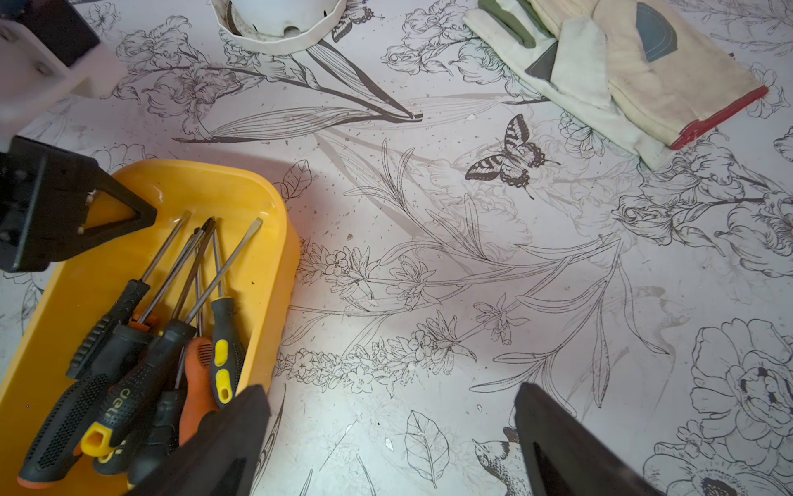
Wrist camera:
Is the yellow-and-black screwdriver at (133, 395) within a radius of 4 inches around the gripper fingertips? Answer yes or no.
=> No
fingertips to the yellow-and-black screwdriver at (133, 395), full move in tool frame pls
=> Left by 7.1 inches, then down by 3.4 inches, then forward by 2.6 inches
